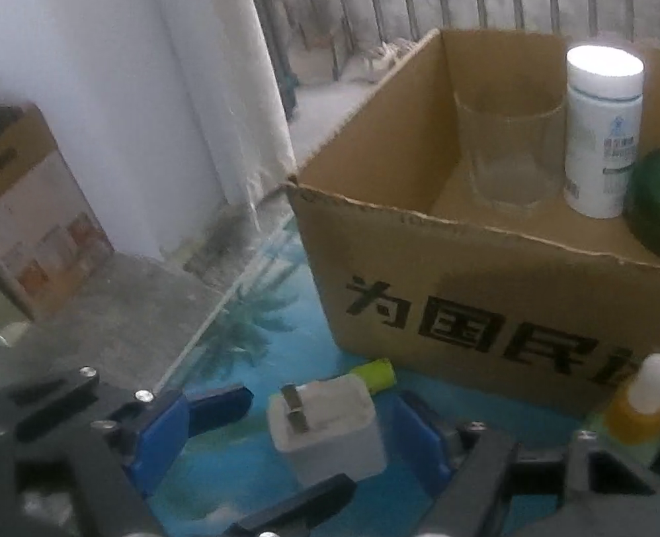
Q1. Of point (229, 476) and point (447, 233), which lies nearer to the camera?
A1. Point (447, 233).

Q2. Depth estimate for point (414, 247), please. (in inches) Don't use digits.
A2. Eight inches.

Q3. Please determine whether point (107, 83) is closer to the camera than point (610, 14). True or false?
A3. True.

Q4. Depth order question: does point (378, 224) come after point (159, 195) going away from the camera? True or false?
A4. False.

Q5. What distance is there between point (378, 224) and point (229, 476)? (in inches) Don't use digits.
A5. Six inches.

